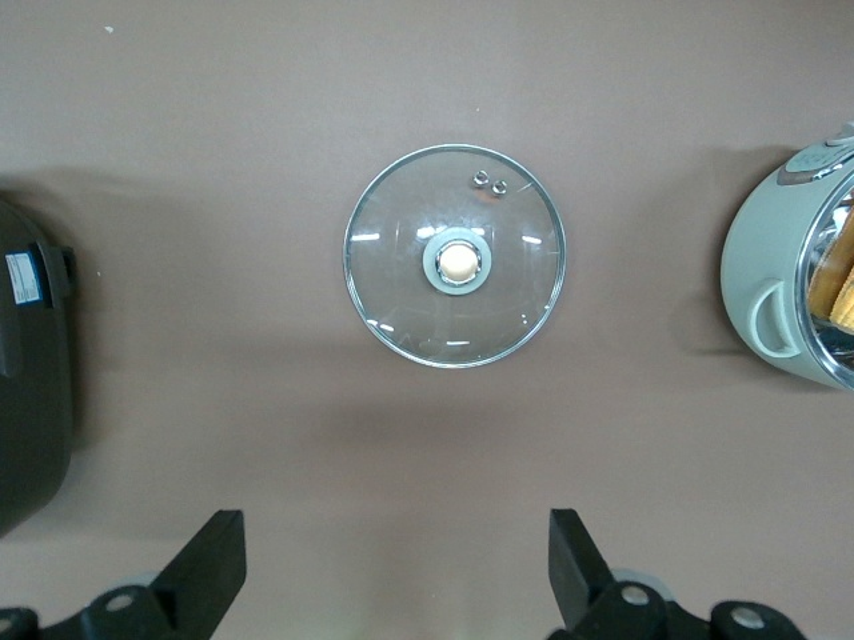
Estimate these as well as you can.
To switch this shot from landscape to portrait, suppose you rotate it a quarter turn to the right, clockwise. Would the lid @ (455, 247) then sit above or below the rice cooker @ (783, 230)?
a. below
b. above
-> b
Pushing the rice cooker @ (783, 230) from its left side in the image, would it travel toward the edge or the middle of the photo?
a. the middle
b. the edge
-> b
